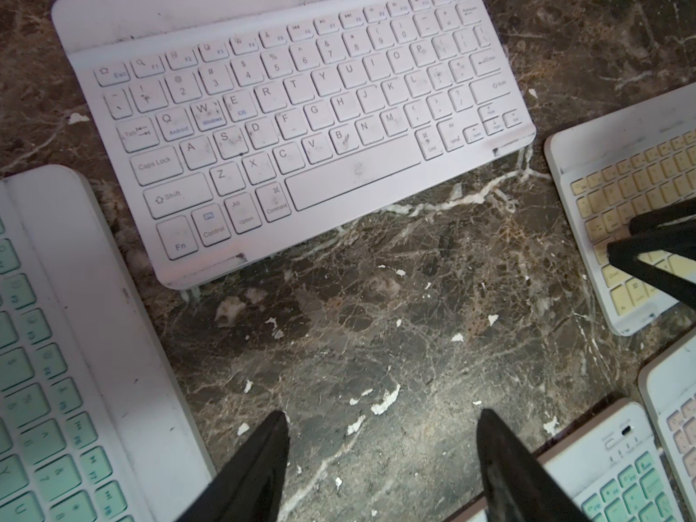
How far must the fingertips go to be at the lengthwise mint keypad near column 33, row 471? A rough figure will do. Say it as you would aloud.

sixteen centimetres

